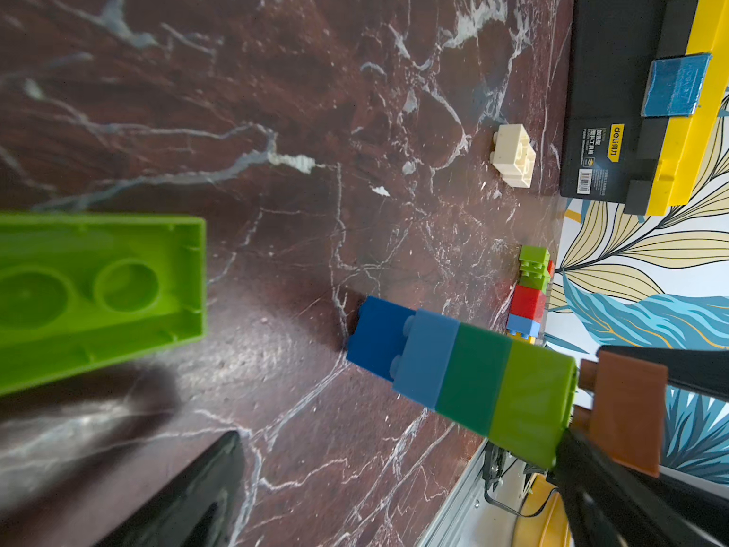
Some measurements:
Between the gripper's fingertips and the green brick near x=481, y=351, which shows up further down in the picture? the gripper's fingertips
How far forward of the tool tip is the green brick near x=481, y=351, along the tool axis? 0.023 m
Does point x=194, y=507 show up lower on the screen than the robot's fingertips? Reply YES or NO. YES
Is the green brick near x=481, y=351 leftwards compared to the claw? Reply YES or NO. NO
